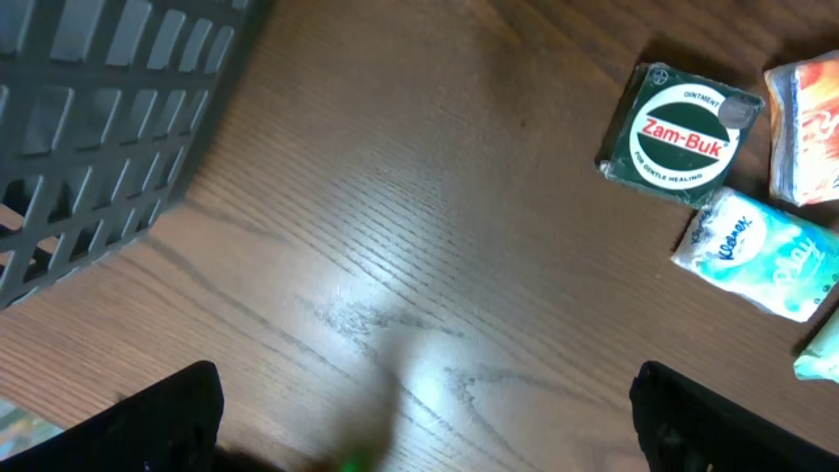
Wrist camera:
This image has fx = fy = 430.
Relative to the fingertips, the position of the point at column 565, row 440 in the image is lower.
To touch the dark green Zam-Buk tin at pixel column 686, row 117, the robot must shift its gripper 142 mm right, 30 mm up and 161 mm forward.
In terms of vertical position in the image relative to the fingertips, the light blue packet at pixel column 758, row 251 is further up.
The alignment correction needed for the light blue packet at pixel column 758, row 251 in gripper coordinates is 186 mm right and 37 mm down.
